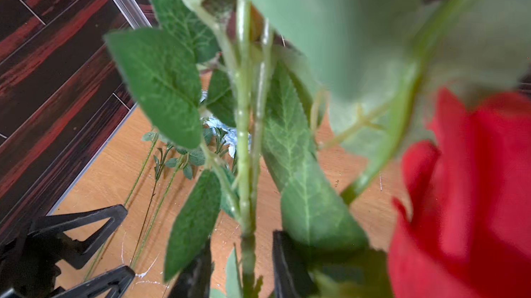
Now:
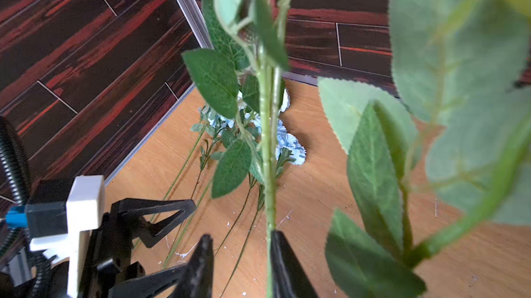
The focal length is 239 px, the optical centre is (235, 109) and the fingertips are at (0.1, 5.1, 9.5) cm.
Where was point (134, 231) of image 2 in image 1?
[56, 254]
